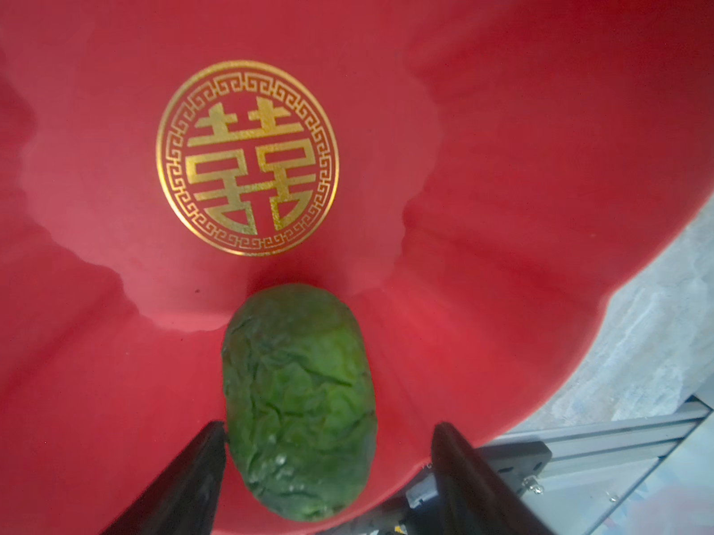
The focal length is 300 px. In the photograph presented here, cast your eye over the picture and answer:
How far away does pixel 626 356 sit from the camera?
24.0 cm

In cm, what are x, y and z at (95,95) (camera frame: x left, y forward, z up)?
(7.6, 8.1, 4.7)

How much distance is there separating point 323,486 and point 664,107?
136 millimetres

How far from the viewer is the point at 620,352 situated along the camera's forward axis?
23.4cm

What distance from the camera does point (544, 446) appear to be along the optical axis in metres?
0.27

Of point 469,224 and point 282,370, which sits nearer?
point 282,370

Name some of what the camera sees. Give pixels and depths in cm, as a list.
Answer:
- red plate [61,324]: 9.8 cm
- green lime [298,398]: 8.7 cm

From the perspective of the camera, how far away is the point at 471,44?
0.326 ft

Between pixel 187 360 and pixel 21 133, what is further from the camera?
pixel 187 360

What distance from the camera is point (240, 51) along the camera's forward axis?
0.286 feet

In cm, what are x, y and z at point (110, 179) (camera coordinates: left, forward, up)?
(8.0, 9.1, 2.7)

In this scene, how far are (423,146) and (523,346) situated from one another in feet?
0.27

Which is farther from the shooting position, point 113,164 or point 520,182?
point 520,182

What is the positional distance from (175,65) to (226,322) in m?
0.09

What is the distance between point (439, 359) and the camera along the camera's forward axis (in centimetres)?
13.5

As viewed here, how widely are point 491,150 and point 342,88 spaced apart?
2.29 inches

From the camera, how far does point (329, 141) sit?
107mm

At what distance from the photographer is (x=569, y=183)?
105 millimetres
